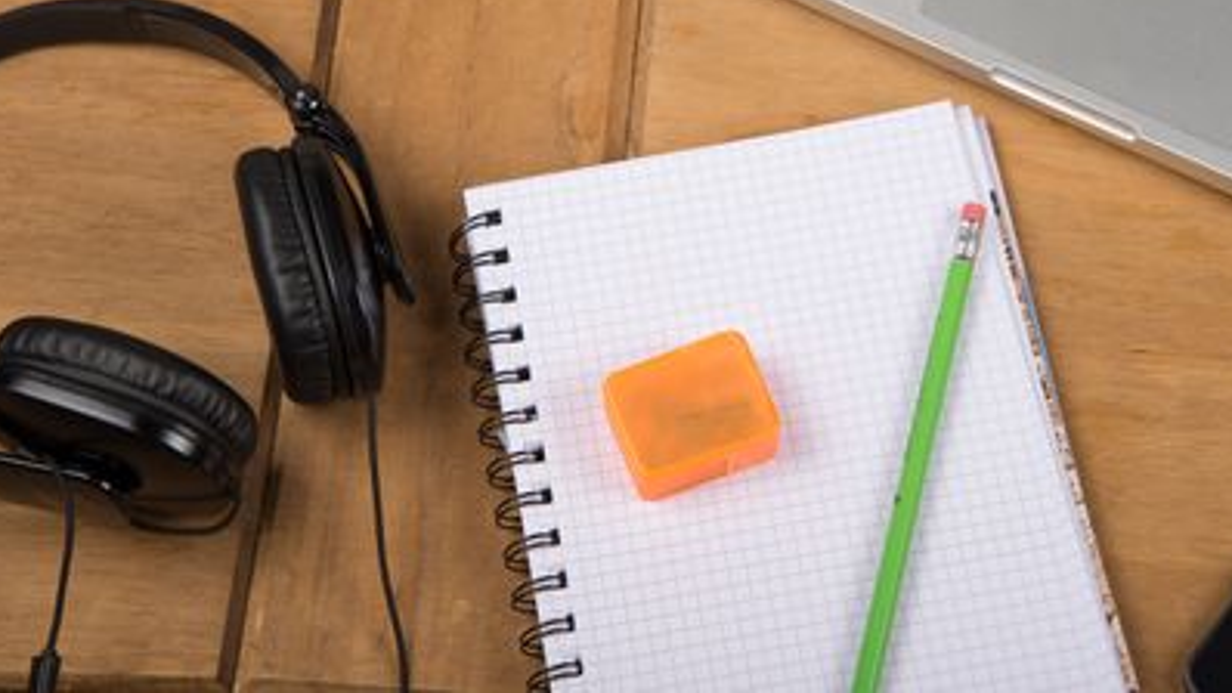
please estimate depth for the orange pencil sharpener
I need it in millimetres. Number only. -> 851
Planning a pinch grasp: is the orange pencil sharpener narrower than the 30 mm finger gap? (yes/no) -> No.
